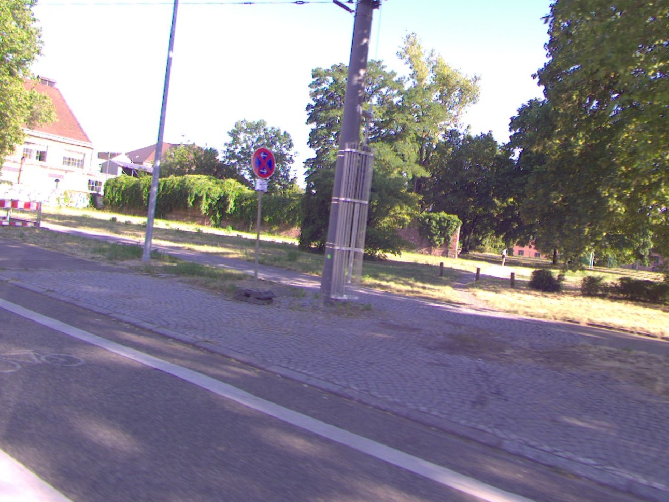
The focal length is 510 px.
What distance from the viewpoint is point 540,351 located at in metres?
7.84

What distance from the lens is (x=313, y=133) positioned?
46771 millimetres

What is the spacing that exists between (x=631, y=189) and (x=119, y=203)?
53.0 meters

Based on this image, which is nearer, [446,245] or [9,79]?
[9,79]

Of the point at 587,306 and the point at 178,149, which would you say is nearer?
the point at 587,306

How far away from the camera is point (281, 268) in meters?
16.5

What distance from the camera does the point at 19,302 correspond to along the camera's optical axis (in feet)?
27.7

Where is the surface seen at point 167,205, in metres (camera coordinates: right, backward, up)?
(-16.51, -53.89, 4.40)

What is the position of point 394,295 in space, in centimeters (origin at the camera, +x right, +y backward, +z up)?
(157, -1321, -111)

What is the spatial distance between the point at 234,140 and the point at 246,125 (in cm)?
222

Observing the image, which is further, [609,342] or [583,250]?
[583,250]

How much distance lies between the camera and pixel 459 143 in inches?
2103

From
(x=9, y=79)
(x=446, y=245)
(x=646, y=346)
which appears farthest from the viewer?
(x=446, y=245)

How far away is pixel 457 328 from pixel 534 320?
2.53 m

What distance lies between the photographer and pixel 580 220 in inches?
555

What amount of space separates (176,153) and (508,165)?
3825 centimetres

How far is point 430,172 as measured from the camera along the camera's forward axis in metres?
53.7

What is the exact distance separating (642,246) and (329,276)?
140ft

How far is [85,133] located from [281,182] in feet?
95.7

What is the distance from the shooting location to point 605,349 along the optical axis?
26.5 ft

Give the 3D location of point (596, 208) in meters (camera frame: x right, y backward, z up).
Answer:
(7.62, -14.04, 1.20)

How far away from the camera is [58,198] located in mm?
54437

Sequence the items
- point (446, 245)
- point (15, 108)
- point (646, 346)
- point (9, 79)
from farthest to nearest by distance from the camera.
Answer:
1. point (446, 245)
2. point (15, 108)
3. point (9, 79)
4. point (646, 346)
